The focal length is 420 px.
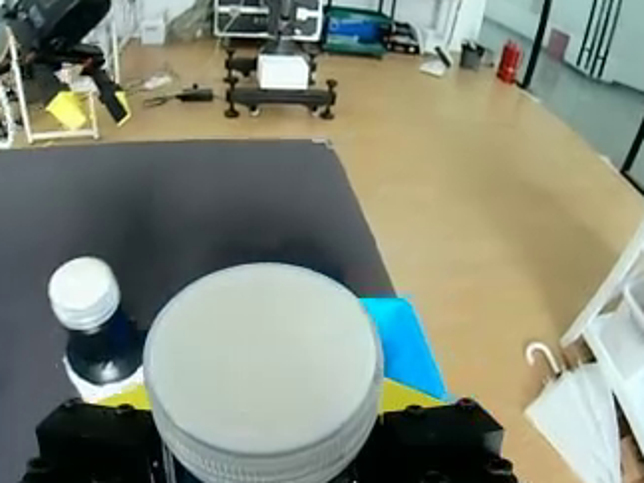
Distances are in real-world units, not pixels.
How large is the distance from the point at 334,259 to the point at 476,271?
134.8 cm

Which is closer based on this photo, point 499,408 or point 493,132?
point 499,408

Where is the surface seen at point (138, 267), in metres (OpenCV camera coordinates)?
(-0.223, 0.033, 0.479)

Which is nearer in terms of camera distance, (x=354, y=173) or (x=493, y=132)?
(x=354, y=173)

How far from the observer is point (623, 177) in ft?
8.78

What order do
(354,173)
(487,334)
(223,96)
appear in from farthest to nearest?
(223,96)
(354,173)
(487,334)

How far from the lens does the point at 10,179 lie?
1.828 feet

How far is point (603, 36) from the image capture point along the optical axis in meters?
2.77

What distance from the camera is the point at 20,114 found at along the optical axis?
216.1 cm

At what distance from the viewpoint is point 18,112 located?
7.117 ft

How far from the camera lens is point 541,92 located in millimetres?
3638

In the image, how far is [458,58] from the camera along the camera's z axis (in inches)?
161.76

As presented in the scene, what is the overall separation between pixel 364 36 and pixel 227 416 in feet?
13.97

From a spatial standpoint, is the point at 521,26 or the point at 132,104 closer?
the point at 132,104

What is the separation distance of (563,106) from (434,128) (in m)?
1.78

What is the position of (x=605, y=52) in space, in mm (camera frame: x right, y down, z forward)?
(2517, -1592, 2785)

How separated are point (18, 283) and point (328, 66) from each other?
130.01 inches

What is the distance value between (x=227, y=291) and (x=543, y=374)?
1.59 metres

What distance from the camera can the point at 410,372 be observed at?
385 millimetres

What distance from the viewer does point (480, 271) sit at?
1.72 m

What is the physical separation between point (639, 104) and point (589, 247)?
169.9 centimetres

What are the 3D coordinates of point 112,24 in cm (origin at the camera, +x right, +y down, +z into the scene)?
(-146.8, -153.9, 243.0)

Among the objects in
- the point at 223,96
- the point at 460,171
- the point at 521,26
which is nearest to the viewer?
the point at 460,171
